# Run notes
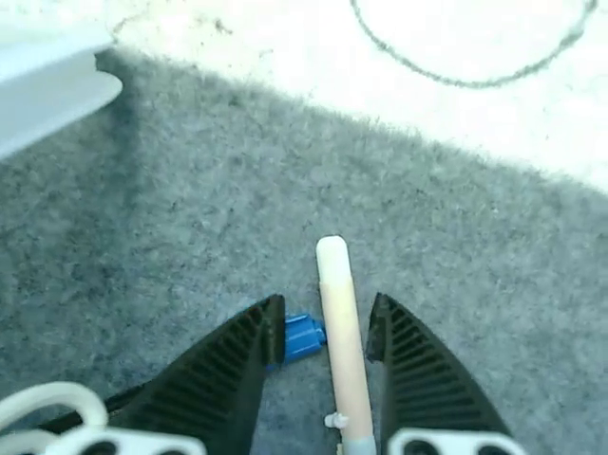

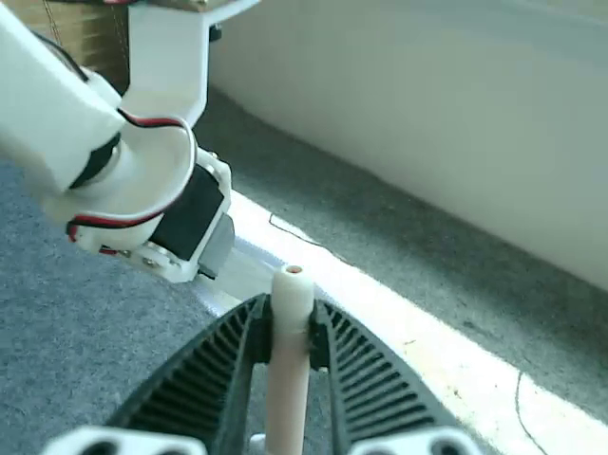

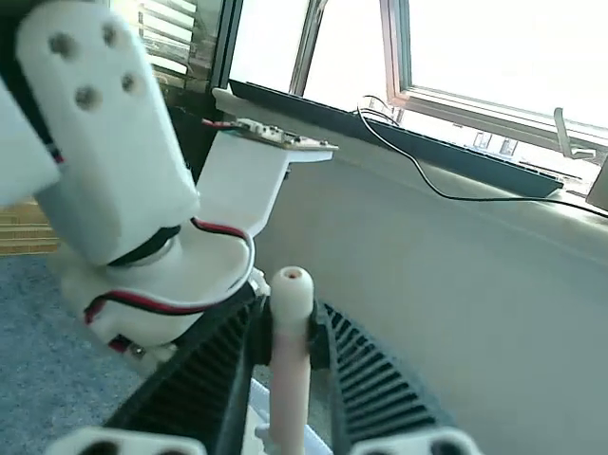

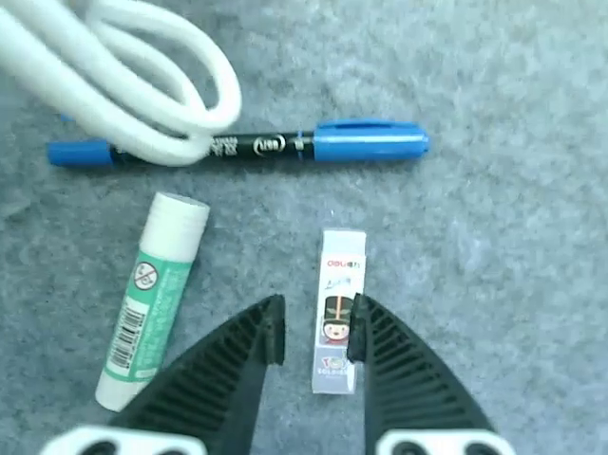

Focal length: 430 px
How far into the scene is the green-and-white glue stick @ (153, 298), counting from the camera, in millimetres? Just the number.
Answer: 151
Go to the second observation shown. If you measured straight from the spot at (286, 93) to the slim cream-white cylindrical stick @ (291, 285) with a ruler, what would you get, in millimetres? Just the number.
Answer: 549
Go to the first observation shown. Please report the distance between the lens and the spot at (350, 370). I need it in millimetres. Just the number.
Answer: 152
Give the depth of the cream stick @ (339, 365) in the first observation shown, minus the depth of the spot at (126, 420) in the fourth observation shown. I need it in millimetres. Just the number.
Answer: 74
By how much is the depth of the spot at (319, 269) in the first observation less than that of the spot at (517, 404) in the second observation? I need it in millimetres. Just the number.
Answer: 202
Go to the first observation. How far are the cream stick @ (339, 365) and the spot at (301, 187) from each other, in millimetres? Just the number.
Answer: 66
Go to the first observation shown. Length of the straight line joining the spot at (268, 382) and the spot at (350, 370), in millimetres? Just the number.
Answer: 33
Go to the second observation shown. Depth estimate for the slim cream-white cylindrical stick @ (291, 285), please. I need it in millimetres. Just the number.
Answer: 119
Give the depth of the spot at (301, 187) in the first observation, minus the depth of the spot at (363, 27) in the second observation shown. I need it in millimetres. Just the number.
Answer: -319
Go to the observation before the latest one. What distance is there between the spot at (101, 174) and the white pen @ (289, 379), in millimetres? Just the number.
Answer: 75
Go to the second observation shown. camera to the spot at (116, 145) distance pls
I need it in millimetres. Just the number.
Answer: 138
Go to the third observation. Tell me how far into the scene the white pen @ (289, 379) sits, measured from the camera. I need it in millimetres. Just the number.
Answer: 124
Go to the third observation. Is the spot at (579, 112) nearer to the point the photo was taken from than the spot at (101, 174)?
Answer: No
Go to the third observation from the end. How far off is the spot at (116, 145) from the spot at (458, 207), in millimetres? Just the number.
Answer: 456
